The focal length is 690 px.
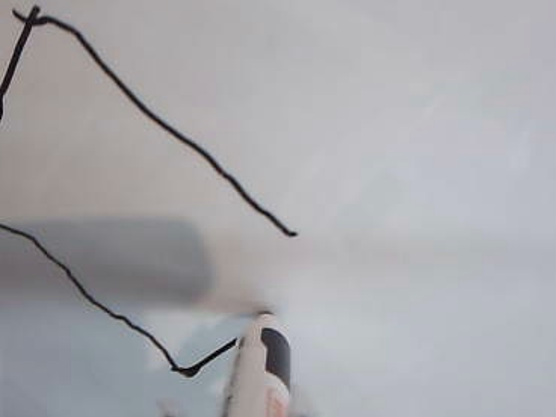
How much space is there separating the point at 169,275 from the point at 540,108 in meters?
0.123

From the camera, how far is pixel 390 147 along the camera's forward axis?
0.161 meters

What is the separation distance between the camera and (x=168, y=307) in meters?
0.224

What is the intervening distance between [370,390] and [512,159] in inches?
3.46

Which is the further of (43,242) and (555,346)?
(43,242)

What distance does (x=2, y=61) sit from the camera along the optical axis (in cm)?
19.9

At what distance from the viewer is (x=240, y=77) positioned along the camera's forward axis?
16.9 centimetres

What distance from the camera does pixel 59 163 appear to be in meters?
0.211

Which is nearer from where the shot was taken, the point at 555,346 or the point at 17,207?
the point at 555,346

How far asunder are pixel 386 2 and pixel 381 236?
6.0 cm

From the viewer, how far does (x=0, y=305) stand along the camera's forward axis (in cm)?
26.3

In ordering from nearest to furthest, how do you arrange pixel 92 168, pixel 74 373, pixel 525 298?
1. pixel 525 298
2. pixel 92 168
3. pixel 74 373

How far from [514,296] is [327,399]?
0.073 meters

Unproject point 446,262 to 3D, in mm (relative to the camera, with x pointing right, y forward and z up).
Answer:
(42, 172, -13)

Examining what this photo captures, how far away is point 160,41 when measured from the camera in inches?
6.81

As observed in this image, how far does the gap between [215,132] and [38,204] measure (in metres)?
0.077

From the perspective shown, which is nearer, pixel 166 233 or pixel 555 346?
pixel 555 346

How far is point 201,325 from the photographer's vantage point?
8.73 inches

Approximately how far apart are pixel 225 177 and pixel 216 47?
3.6cm

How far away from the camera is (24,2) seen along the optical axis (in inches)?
7.26

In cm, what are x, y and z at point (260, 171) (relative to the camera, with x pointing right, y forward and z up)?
(-0.5, 18.1, 1.0)

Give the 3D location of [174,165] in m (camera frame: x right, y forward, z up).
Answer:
(-0.029, 0.192, 0.012)

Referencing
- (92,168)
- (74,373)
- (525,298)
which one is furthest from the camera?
(74,373)
